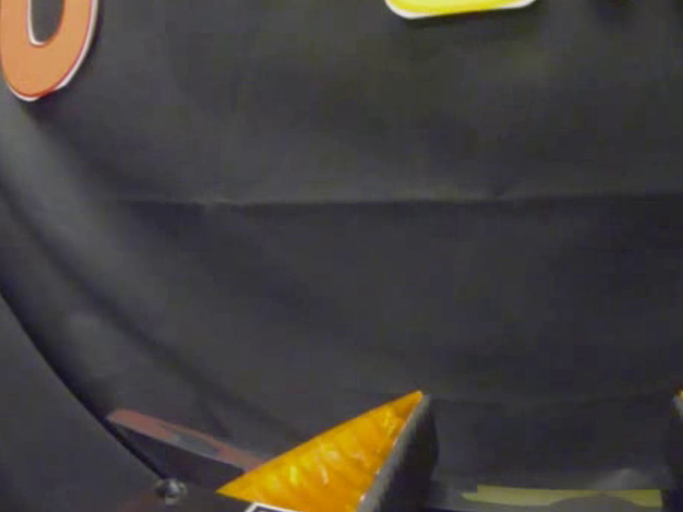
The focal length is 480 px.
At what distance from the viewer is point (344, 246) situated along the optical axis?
1.474 feet

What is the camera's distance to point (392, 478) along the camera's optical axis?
10.9cm

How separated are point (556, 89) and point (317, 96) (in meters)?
0.18

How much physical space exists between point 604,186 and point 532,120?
8.4 cm

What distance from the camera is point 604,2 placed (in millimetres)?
239

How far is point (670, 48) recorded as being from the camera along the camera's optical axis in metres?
0.24

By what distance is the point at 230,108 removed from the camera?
40.7 centimetres

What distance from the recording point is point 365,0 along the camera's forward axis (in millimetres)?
306

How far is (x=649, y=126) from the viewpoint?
0.918 ft

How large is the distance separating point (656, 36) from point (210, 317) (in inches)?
22.78

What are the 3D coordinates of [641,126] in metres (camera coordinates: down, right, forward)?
(-0.107, 0.206, 0.282)

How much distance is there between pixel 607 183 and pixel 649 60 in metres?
0.12

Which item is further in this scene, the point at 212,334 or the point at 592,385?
the point at 212,334

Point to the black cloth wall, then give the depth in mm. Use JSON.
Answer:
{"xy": [550, 228], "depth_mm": 364}

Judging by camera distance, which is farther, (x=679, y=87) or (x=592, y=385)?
(x=592, y=385)

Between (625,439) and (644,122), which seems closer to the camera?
(644,122)

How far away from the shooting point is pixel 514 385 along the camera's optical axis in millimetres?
502

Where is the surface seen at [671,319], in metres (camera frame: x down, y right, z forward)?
(0.077, 0.307, 0.380)
